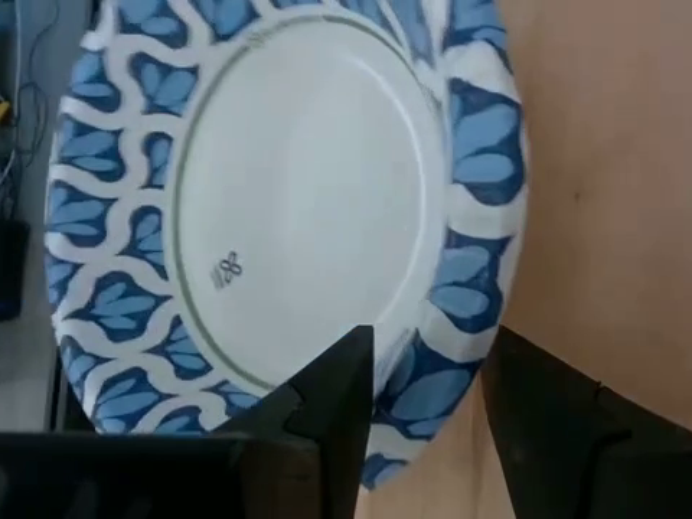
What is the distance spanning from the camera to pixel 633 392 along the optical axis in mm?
103

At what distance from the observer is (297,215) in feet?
0.553

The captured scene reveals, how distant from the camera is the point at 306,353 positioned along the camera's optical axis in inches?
6.33

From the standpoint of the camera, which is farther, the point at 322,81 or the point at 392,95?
the point at 322,81

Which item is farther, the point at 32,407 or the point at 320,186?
the point at 32,407

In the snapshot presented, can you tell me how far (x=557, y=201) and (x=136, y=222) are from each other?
0.521ft

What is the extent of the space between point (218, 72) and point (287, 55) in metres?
0.033

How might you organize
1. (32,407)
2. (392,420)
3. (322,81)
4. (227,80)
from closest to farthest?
1. (392,420)
2. (322,81)
3. (227,80)
4. (32,407)

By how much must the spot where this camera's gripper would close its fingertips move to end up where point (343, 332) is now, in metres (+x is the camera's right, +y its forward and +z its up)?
(-0.020, 0.043, -0.003)

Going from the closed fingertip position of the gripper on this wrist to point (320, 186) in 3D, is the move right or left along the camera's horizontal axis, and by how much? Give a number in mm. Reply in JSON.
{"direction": "left", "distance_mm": 28}

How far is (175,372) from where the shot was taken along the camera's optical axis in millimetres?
179

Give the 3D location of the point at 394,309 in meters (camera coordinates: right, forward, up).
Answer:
(0.015, 0.140, -0.015)

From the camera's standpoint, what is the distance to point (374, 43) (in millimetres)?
147

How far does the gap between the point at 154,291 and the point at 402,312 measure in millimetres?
108

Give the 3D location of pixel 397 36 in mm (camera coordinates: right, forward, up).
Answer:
(15, 136, 65)

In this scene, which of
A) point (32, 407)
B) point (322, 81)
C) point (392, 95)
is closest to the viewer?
point (392, 95)

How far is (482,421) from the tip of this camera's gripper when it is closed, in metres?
0.034

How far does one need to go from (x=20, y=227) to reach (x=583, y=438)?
8.969 ft

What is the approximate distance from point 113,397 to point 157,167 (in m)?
0.090

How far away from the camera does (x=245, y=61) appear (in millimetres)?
184

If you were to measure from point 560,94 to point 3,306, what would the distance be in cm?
270.7

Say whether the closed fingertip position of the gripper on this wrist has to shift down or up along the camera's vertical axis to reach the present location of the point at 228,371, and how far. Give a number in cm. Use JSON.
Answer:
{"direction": "down", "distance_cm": 2.2}

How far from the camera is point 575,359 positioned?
0.362ft

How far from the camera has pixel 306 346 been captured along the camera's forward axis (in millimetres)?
161

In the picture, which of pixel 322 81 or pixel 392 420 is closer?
pixel 392 420

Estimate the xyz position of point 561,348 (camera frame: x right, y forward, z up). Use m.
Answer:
(0.054, 0.113, -0.022)

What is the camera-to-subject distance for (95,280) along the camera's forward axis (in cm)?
18.6
